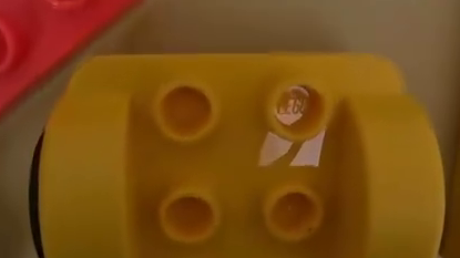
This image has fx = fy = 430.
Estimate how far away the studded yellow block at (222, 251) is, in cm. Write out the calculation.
Physical size ≈ 5.3 cm
Edge pixels: (43, 251), (436, 251)
Apparent size = 436 - 43 = 393 px
Depth = focal length × physical size / apparent size = 430 × 5.3 / 393 = 5.8 cm
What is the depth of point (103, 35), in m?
0.08
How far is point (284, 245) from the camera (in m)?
0.07
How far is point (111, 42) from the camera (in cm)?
8.1
